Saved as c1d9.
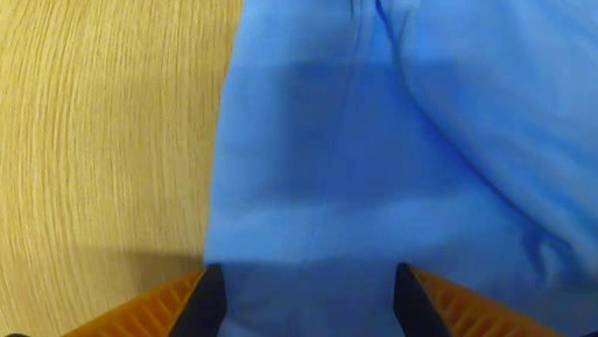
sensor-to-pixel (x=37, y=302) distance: 15.3 cm
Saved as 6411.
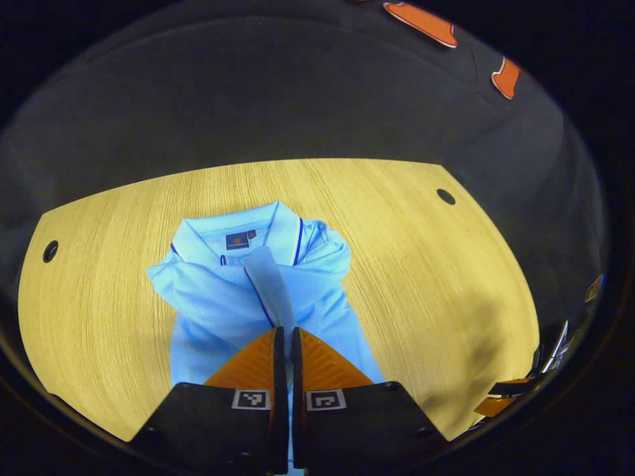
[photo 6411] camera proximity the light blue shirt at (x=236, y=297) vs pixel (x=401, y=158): The light blue shirt at (x=236, y=297)
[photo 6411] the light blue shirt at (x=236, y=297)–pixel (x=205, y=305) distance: 3.4 cm
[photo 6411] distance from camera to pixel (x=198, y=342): 16.3 cm
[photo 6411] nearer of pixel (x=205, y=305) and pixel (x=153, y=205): Pixel (x=205, y=305)
